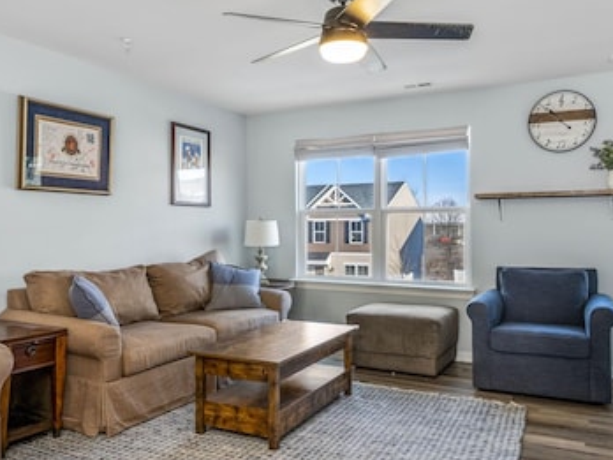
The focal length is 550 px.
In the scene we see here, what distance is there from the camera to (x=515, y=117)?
480cm

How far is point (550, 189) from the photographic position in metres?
4.66

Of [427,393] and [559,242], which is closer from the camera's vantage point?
[427,393]

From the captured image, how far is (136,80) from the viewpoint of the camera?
180 inches

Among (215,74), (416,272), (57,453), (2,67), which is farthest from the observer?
(416,272)

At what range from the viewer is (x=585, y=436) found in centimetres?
318

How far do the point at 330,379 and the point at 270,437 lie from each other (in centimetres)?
82

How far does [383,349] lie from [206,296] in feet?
5.10

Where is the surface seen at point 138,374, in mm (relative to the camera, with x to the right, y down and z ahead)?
(-1017, 874, 3243)

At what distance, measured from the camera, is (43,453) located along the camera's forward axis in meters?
2.81

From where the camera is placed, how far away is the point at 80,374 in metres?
3.14

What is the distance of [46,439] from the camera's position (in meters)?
2.99

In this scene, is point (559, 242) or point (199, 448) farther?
point (559, 242)

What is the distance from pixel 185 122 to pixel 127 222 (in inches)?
47.6

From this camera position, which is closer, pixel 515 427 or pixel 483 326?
pixel 515 427

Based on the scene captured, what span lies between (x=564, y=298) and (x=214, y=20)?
326 cm

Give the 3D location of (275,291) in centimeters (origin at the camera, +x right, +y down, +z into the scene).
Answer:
(-29, 57, 496)

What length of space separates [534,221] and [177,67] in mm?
3221

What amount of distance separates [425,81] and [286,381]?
9.01ft

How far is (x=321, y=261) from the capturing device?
5.77 metres

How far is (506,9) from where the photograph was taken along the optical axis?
3183mm

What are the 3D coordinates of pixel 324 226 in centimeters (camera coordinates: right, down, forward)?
(19, -3, 575)

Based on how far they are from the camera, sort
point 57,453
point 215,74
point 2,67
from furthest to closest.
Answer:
point 215,74, point 2,67, point 57,453
